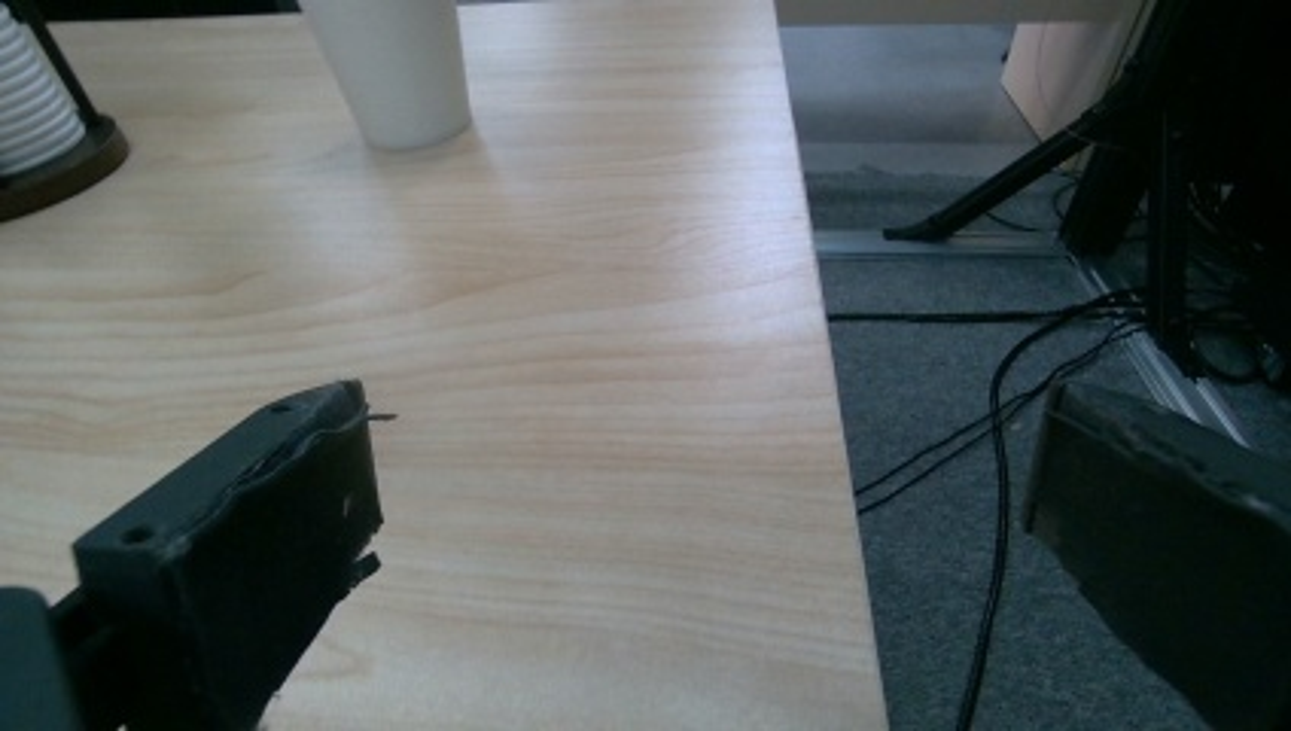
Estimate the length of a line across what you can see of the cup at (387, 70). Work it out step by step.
Actual size ≈ 5.4 cm
Edges: (337, 77), (461, 60)
Size in the image = √((461 − 337)² + (77 − 60)²) = 125 px
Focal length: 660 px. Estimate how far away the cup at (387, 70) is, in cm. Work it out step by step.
Distance from the camera = focal length × actual size / size in the image = 660 × 5.4 / 125 = 28.5 cm
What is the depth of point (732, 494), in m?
0.154
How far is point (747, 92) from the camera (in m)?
0.332
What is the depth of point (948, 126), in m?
1.761
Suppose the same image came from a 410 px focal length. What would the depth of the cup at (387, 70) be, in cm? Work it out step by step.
Distance from the camera = focal length × actual size / size in the image = 410 × 5.4 / 125 = 17.7 cm
